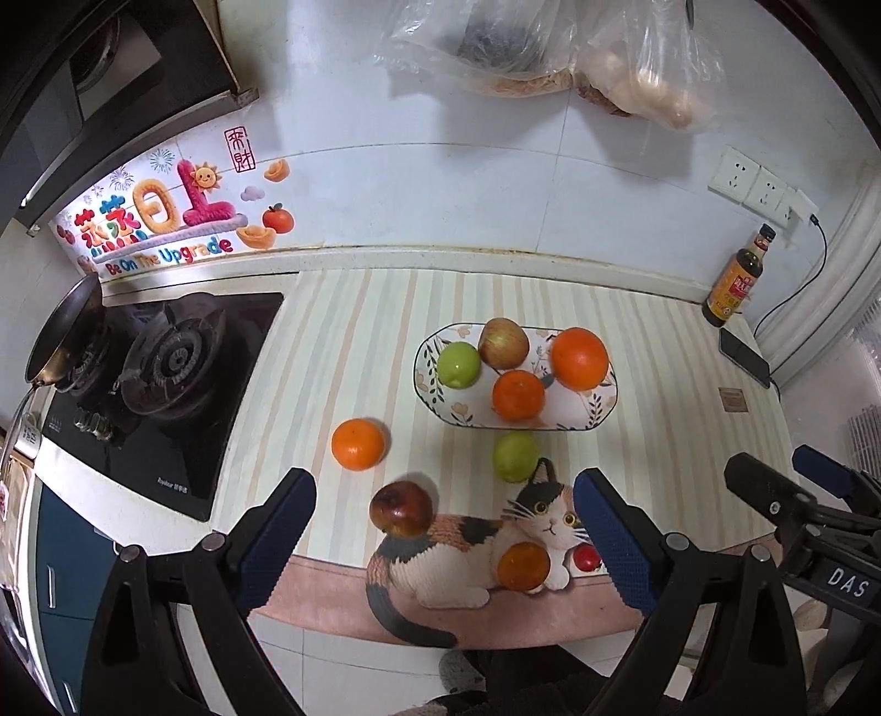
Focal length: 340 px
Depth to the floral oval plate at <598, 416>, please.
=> approx. 409 millimeters
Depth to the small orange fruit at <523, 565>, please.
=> approx. 293 millimeters
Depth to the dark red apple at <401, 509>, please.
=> approx. 313 millimeters
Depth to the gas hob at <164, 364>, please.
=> approx. 445 millimeters
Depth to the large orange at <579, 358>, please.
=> approx. 396 millimeters
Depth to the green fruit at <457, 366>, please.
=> approx. 408 millimeters
